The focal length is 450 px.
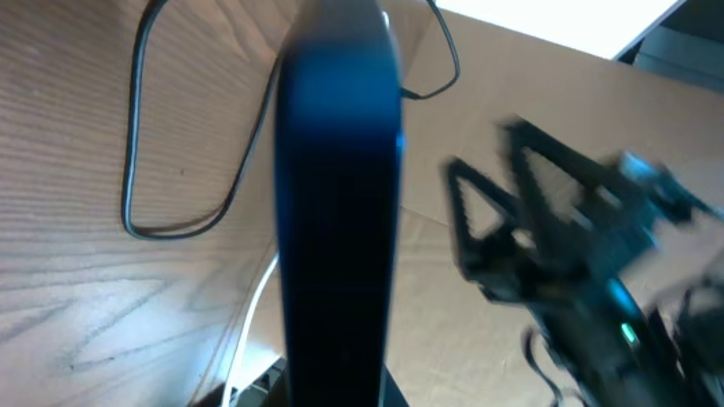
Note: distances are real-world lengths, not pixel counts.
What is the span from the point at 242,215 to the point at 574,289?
30.4 centimetres

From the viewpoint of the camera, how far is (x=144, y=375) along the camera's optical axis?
372mm

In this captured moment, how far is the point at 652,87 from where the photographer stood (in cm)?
86.6

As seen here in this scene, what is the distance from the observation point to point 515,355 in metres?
0.899

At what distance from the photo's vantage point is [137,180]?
262mm

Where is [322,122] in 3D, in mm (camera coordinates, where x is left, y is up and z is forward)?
(4, 8, 43)

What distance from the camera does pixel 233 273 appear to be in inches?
18.85

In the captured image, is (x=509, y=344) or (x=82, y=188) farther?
(x=509, y=344)

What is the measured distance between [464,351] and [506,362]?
0.085m

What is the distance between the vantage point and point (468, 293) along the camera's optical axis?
3.008ft

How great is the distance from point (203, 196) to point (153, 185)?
0.068 meters

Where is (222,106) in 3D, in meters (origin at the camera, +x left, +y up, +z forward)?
(0.101, 0.070, 0.323)

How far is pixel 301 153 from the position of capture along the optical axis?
4.3 cm

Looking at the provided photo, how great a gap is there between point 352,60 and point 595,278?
22.7 cm

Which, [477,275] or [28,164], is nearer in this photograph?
[28,164]

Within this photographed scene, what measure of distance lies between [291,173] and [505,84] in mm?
944

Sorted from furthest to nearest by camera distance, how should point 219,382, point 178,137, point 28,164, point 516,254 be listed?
1. point 219,382
2. point 516,254
3. point 178,137
4. point 28,164

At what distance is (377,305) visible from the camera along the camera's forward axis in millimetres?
50

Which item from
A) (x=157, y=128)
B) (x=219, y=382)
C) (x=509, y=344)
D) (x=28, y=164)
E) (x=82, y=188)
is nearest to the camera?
(x=28, y=164)

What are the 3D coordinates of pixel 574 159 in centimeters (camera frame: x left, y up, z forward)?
(-11.2, 2.3, 24.3)

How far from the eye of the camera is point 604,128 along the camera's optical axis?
88.2cm

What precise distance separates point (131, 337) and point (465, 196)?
27.1cm

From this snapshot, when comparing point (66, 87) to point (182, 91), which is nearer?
point (66, 87)
